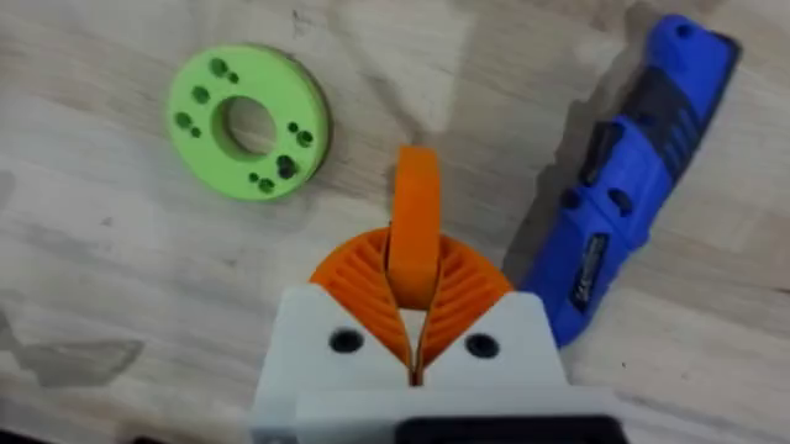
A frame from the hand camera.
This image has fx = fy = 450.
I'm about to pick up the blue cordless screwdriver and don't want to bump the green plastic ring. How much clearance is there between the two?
14 centimeters
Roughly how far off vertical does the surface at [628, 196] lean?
78 deg
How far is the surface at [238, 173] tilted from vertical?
89 deg
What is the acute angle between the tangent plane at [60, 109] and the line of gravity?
90 deg
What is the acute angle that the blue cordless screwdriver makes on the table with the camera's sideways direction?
74 deg
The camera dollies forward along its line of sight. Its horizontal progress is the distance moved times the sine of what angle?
25 deg
